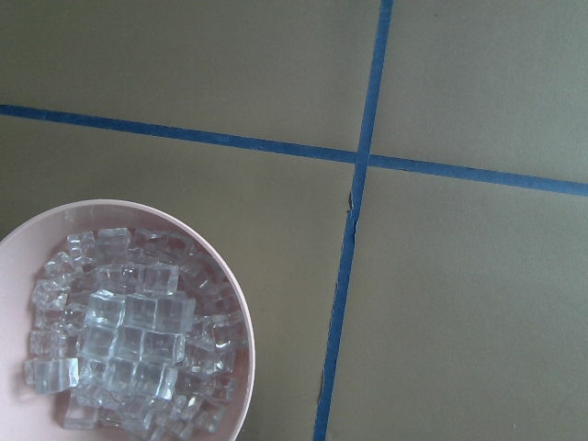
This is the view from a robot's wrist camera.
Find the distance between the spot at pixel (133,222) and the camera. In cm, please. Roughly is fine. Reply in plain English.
The spot at pixel (133,222) lies at roughly 32 cm from the camera.
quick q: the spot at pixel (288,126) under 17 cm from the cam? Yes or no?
No
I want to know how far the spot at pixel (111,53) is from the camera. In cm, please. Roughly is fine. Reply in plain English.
The spot at pixel (111,53) lies at roughly 39 cm from the camera.
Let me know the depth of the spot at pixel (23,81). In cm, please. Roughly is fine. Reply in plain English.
Looking through the camera, the spot at pixel (23,81) is about 39 cm away.
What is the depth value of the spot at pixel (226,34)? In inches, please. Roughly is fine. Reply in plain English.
In camera coordinates, the spot at pixel (226,34) has a depth of 15 in.
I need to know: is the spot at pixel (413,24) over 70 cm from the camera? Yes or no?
No
